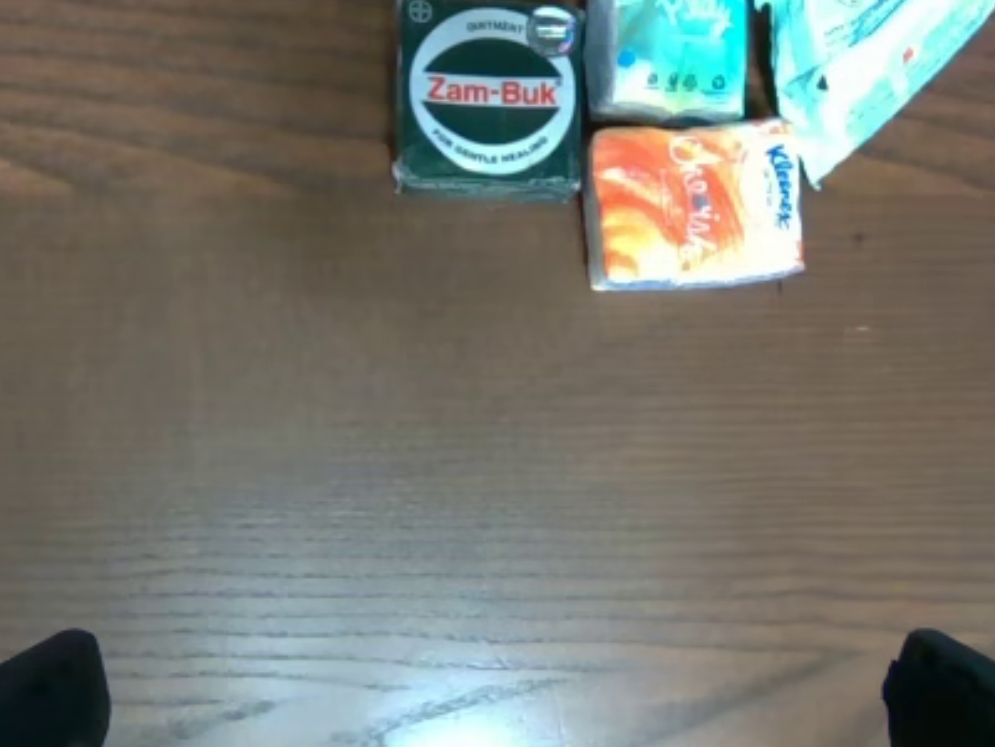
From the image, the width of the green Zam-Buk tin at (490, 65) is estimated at 6.2 cm.
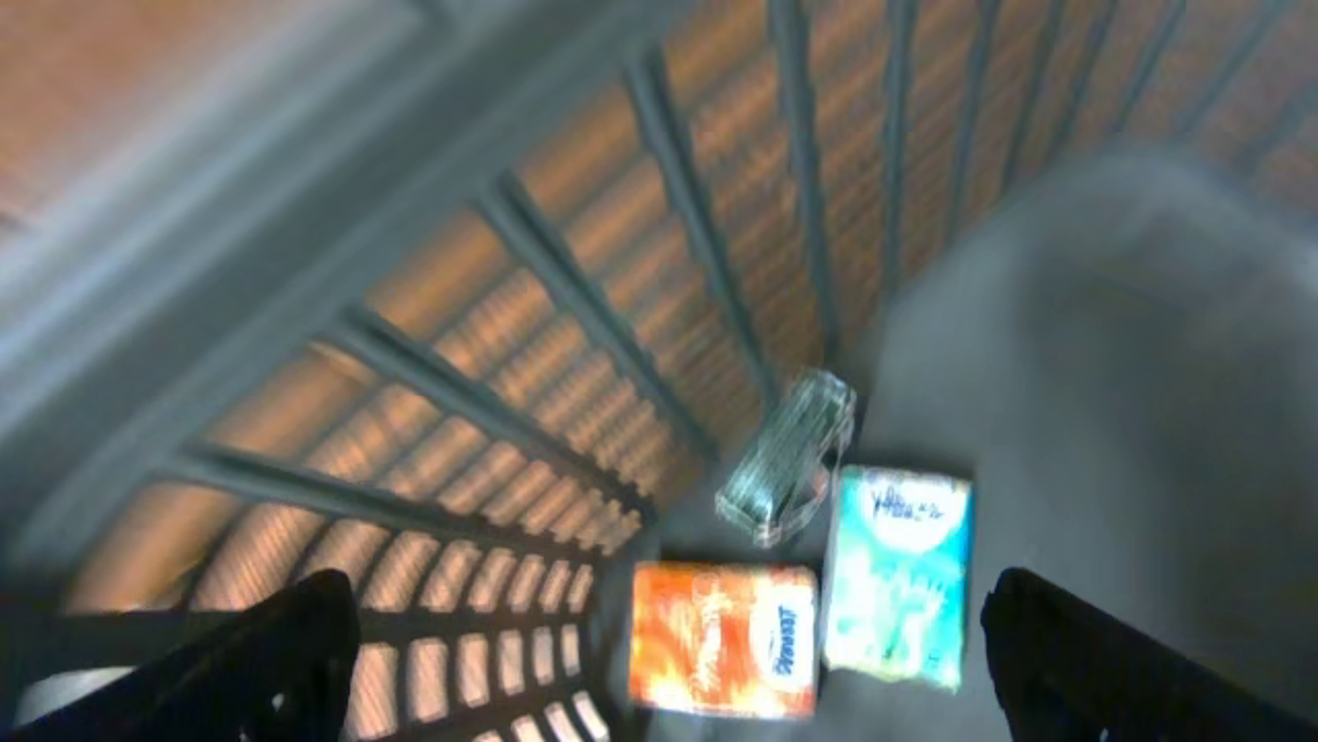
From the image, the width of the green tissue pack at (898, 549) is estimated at 4.9 cm.
